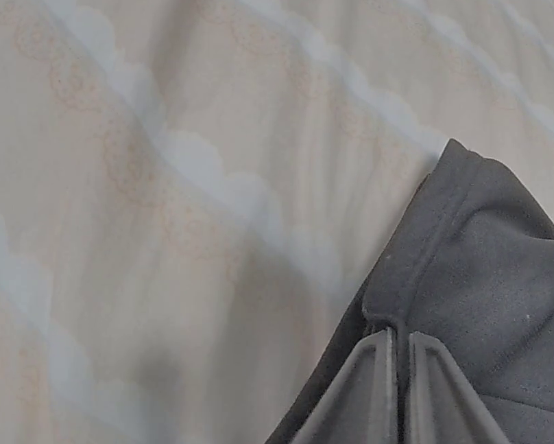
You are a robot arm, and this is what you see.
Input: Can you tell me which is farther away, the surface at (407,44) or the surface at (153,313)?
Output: The surface at (407,44).
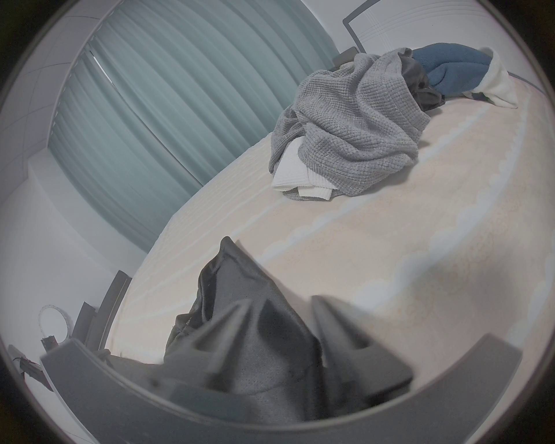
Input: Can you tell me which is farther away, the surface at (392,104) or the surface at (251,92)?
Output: The surface at (251,92).
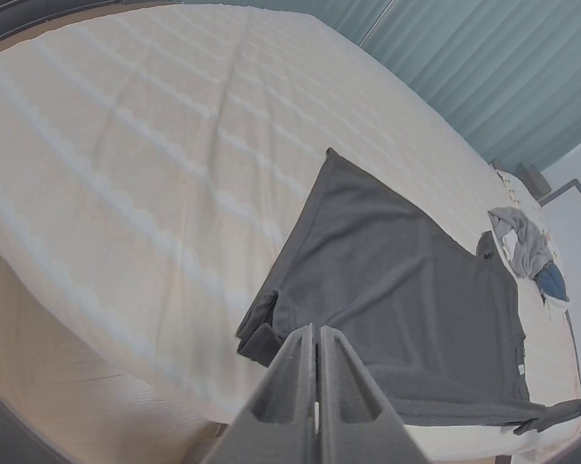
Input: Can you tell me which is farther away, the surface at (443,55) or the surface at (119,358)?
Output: The surface at (443,55).
